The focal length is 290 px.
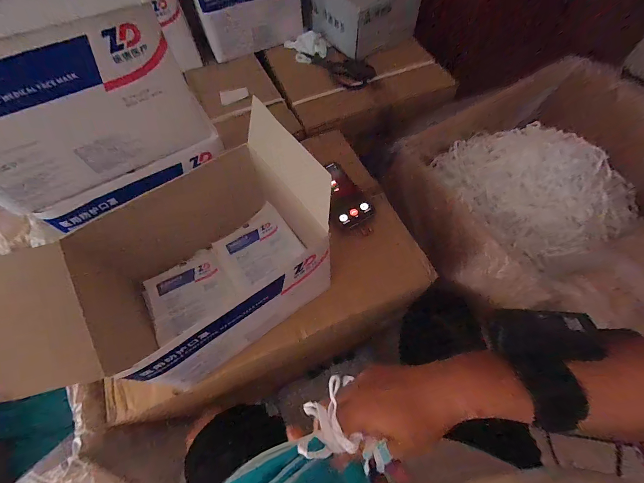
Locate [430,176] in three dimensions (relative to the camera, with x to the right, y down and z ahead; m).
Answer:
(0.228, -0.137, 0.614)

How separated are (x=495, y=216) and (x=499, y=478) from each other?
54.4cm

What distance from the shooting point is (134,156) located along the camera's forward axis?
39.0 centimetres

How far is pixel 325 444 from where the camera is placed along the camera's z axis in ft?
0.739

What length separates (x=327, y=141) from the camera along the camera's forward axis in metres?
0.669

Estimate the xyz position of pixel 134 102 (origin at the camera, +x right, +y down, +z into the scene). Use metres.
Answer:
(-0.214, -0.159, 0.335)

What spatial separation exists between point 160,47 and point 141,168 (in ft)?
0.545

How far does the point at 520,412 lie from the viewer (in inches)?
8.90

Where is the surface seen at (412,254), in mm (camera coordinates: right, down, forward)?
(158, 22, 514)

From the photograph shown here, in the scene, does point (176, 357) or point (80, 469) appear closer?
point (176, 357)

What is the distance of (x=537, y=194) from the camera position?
0.634m

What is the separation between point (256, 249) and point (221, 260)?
0.203 feet

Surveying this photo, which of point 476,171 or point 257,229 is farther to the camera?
point 476,171

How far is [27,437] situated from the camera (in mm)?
746

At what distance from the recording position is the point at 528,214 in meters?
0.625

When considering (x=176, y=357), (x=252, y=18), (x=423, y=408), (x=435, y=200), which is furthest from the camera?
(x=252, y=18)

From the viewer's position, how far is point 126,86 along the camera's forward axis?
0.318m

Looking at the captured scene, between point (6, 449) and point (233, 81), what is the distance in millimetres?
1053

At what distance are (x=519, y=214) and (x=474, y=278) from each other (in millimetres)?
192

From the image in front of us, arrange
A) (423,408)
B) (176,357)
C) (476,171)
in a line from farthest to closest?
(476,171) → (176,357) → (423,408)

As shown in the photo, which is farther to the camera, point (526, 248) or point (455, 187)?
point (455, 187)

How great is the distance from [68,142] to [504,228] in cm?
76.1

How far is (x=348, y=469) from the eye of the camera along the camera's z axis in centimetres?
24.8
